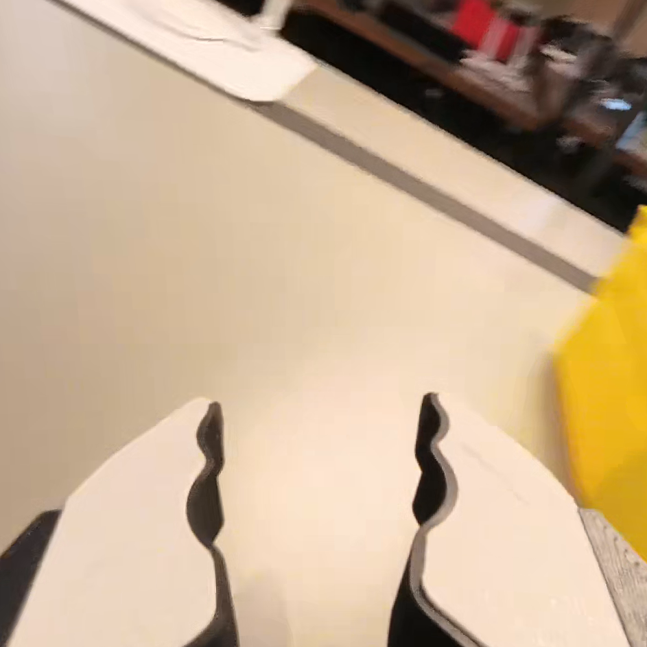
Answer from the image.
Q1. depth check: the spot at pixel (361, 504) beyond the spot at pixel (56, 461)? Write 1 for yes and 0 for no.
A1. 1

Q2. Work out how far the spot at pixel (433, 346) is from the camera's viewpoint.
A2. Its depth is about 340mm.

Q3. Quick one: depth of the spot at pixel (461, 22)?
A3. Approximately 1907mm.

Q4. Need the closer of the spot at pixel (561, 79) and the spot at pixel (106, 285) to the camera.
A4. The spot at pixel (106, 285) sits closer.

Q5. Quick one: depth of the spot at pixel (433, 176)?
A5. Maybe 538mm.

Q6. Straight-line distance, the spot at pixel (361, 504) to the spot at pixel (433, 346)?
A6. About 137mm apart.

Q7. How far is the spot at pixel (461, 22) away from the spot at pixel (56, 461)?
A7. Estimated: 2013mm.

